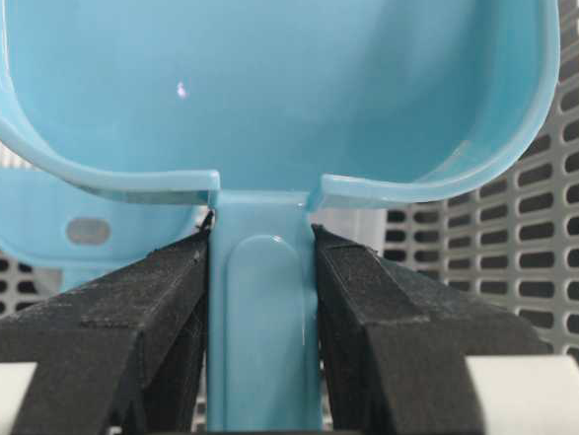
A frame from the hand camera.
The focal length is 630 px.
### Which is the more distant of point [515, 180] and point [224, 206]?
point [515, 180]

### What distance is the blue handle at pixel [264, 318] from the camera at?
roughly 134 mm

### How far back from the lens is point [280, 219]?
roughly 141 mm

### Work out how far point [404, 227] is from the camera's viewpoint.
roughly 440 mm

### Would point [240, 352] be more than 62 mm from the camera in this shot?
yes

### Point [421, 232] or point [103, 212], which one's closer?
point [103, 212]

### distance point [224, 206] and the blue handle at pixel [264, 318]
roughly 26 mm

